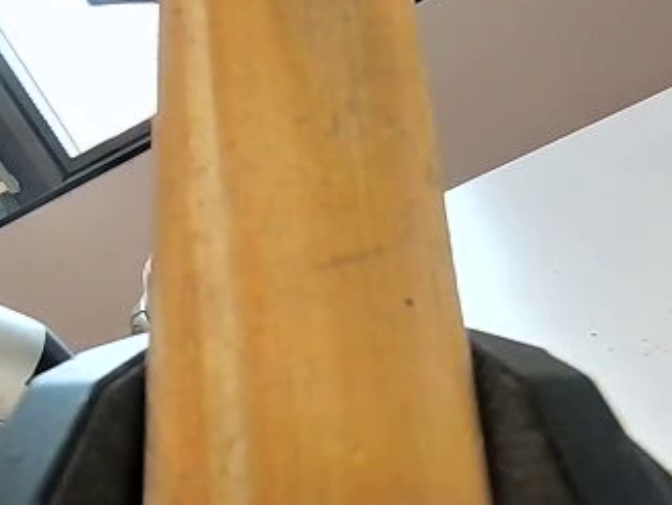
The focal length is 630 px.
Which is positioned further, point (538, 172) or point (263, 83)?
point (538, 172)

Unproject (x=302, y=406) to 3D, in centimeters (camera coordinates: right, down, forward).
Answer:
(-0.4, 1.8, 7.3)

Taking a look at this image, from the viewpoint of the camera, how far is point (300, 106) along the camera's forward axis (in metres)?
0.09

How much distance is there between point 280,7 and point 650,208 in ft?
1.80

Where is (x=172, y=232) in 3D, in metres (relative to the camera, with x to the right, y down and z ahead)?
(-0.022, -0.002, 0.083)

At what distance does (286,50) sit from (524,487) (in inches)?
2.59

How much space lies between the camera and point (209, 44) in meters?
0.09

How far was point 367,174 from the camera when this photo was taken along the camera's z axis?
3.39 inches

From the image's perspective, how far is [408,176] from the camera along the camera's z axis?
86mm

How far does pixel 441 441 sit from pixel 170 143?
0.176ft

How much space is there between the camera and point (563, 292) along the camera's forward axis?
507 mm

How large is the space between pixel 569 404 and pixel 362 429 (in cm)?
2.4

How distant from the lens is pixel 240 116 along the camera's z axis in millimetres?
88

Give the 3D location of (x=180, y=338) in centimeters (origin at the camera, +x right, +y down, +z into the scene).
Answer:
(-1.9, 1.1, 7.7)

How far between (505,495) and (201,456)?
35 millimetres

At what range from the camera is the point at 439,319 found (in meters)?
0.08

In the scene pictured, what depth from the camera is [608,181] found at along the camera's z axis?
652 millimetres

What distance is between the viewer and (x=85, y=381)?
75 mm

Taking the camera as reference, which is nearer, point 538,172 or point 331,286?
point 331,286
